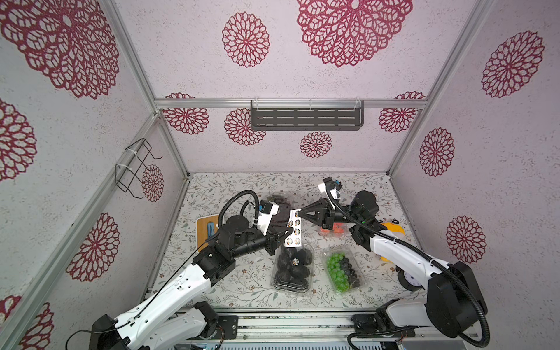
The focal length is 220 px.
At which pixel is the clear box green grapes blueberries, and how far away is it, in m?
(345, 273), 0.832 m
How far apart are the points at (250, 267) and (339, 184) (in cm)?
51.1
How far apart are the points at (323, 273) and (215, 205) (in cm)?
60.8
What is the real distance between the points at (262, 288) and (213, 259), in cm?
38.8
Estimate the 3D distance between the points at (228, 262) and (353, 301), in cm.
54.2
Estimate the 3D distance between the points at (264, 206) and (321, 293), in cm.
47.2
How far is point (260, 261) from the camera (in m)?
0.914
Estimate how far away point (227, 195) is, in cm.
114.1
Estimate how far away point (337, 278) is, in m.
0.810
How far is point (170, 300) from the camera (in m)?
0.452
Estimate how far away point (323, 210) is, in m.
0.642
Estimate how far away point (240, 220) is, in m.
0.542
